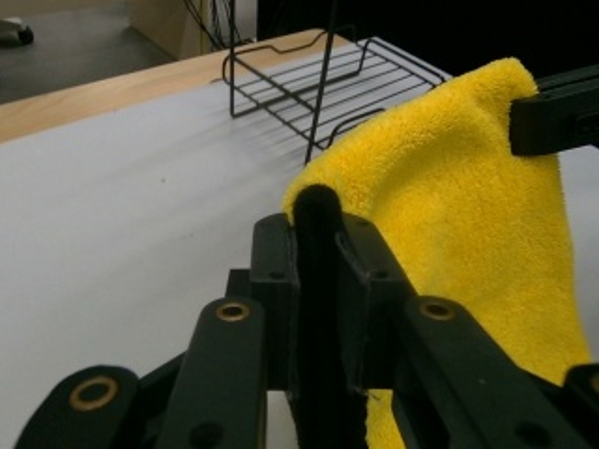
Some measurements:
Query: Straight-line distance, pixel [51, 270] to pixel [43, 234]? Use centimetres. Number only.
Result: 3.2
Query: How far is pixel [171, 79] from where the picture was taken? Use centimetres. Number only.
Result: 46.8
Query: what depth is pixel [199, 126] at
Use centimetres. Number only.
Result: 37.6
Query: Find out if pixel [43, 21] is farther than 100 cm from the camera
(Y/N)
Result: Y
Query: Estimate the distance from the camera to pixel [453, 262]. Use centimetres. Number only.
Result: 16.3
